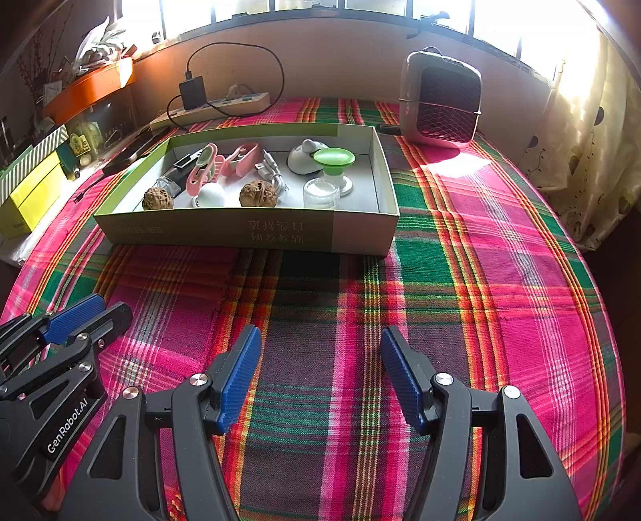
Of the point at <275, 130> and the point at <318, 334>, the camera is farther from the point at <275, 130>.
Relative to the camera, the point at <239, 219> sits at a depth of 14.0 cm.
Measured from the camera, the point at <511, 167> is 28.1 cm away.
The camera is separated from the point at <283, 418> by 9.9 cm.
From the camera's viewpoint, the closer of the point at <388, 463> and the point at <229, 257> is the point at <388, 463>.
